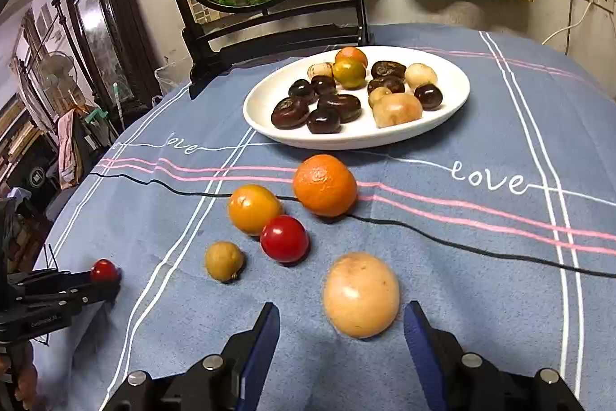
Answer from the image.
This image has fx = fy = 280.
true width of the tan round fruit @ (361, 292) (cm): 3.9
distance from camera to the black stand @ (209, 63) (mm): 445
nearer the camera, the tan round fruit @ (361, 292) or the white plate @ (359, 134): tan round fruit
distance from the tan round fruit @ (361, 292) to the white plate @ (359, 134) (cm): 12.5
